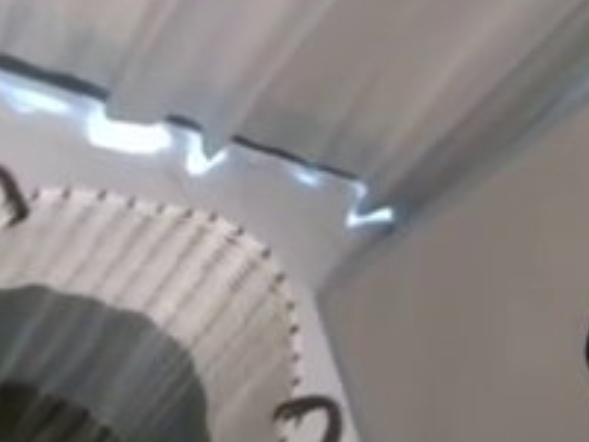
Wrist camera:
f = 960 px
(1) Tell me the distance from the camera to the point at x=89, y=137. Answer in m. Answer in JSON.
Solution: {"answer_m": 1.61}
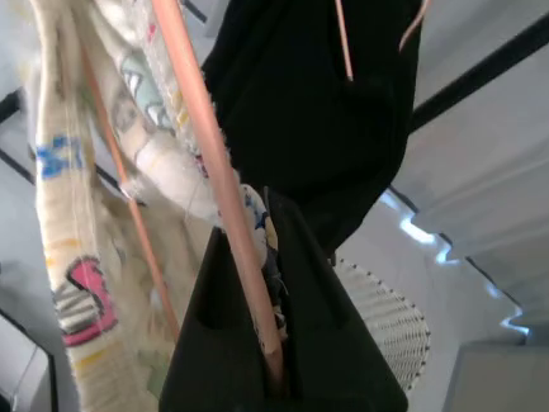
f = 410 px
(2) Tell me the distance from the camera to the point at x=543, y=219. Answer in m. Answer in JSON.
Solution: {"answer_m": 1.41}
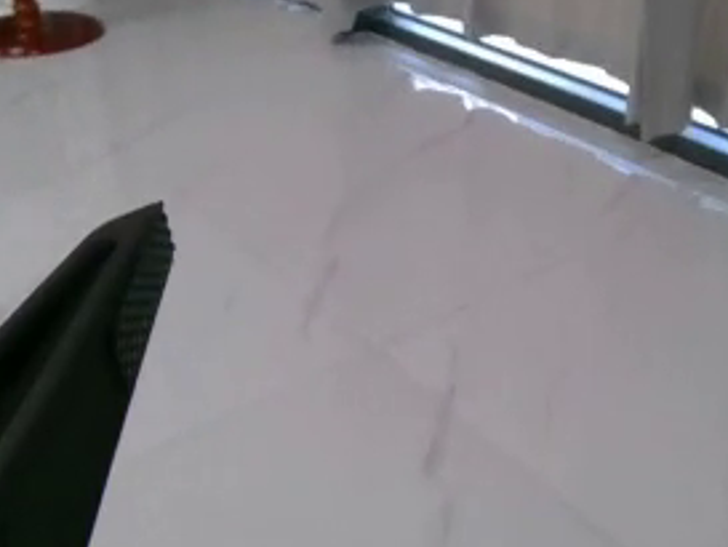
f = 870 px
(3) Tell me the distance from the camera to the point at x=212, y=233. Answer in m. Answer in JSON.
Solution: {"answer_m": 1.57}
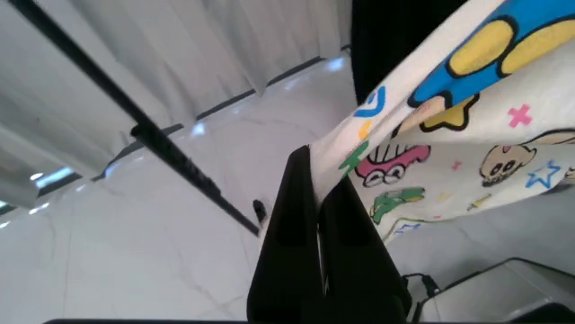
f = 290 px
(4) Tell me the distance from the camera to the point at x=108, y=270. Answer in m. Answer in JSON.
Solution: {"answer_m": 1.22}
